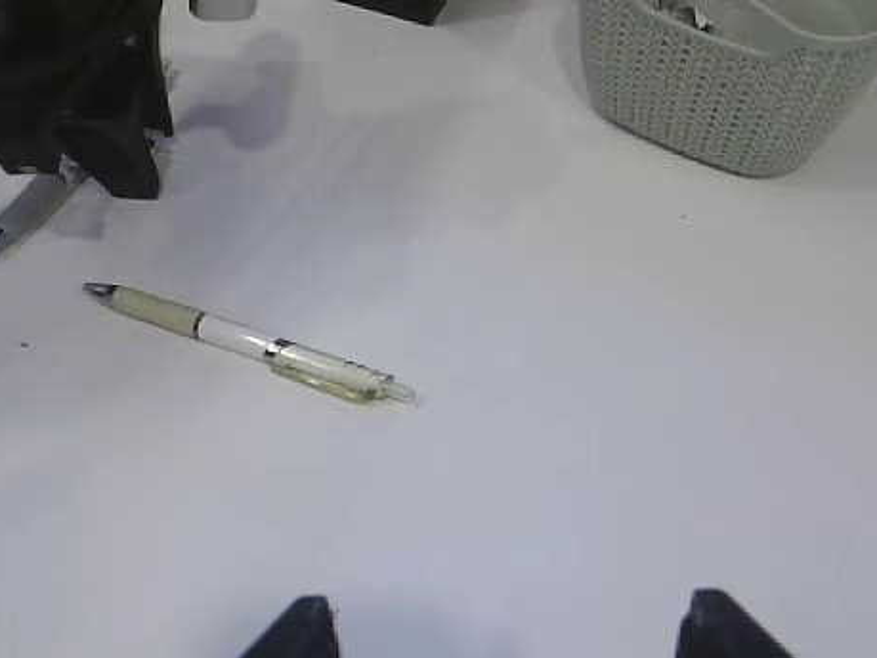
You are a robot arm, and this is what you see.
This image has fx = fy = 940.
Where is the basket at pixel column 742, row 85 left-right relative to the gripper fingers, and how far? 4.5 inches right
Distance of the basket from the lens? 16.9 inches
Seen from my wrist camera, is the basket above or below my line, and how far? 1.4 inches up
